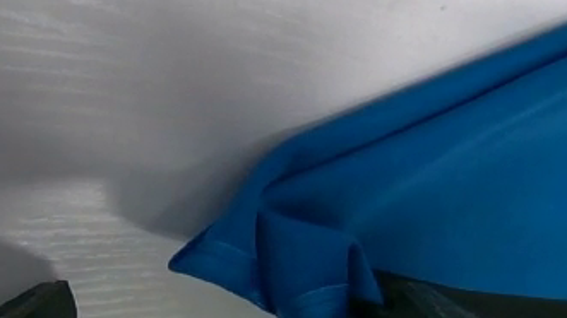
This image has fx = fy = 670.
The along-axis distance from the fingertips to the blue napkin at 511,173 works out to 7.0 centimeters.
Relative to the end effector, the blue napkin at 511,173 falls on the right.
